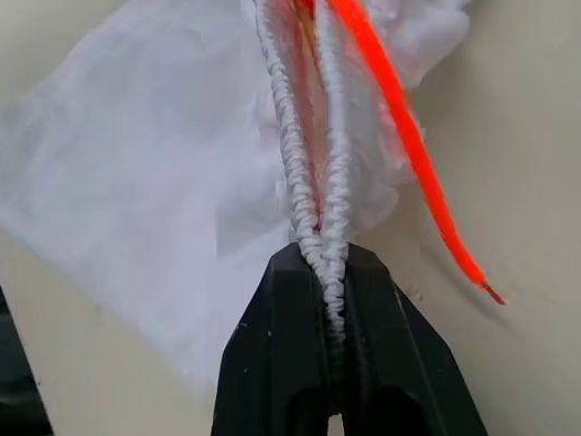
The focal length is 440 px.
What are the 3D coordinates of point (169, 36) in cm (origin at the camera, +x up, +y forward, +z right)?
(11.1, 26.2, -7.4)

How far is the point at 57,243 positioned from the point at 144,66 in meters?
0.116

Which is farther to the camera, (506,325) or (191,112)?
(191,112)

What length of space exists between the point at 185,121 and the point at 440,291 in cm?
15.3

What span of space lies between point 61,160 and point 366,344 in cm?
22.6

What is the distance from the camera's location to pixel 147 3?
0.925ft

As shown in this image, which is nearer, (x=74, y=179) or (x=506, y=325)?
(x=506, y=325)

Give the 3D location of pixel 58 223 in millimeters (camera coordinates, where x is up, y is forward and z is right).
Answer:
(-3, 216, -118)

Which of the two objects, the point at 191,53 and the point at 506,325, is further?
the point at 191,53

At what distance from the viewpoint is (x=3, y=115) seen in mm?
260

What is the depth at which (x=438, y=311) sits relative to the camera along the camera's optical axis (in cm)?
16.6

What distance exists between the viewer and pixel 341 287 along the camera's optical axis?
0.239 feet

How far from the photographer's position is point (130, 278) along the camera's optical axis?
0.634ft

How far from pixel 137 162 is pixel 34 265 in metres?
0.072

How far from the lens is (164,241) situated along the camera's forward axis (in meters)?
0.201

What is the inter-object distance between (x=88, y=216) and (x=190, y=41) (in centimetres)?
12.0

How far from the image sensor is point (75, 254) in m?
0.206

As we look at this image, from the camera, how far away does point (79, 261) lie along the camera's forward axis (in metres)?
0.204

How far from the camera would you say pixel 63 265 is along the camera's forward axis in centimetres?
20.5

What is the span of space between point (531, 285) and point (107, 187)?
19.8 cm

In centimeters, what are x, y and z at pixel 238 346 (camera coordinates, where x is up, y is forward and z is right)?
(-1.8, 6.3, -0.7)
